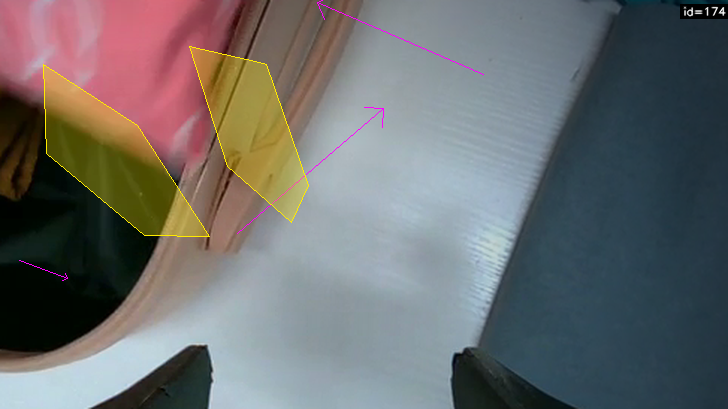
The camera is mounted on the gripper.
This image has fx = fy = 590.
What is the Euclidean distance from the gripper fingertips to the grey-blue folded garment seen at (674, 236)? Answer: Around 22.3 centimetres to the grey-blue folded garment seen at (674, 236).
